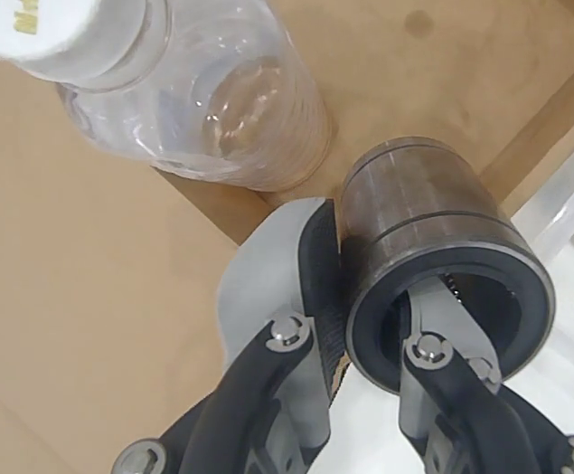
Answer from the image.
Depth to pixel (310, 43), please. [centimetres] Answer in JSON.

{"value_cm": 24.5}

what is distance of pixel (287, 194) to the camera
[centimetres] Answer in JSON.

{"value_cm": 25.3}

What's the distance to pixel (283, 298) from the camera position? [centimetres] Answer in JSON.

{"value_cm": 10.8}

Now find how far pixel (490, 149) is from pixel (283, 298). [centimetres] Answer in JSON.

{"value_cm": 17.9}

